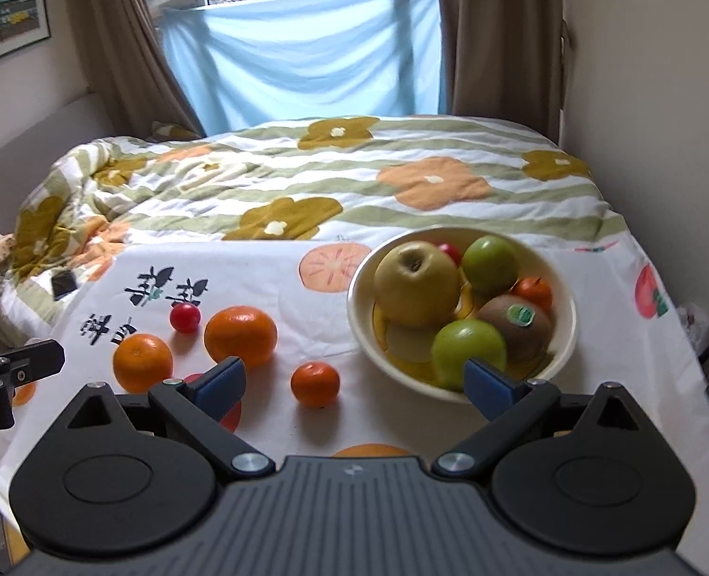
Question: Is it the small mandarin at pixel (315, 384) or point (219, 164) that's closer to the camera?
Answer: The small mandarin at pixel (315, 384)

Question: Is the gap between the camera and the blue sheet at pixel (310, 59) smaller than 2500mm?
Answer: Yes

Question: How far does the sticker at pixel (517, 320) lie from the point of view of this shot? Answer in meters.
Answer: 0.242m

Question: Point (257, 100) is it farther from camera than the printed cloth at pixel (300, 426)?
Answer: Yes

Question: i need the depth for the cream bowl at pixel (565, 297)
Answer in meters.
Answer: 0.269m

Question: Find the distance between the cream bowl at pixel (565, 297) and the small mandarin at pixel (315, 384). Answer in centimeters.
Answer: 22.2cm

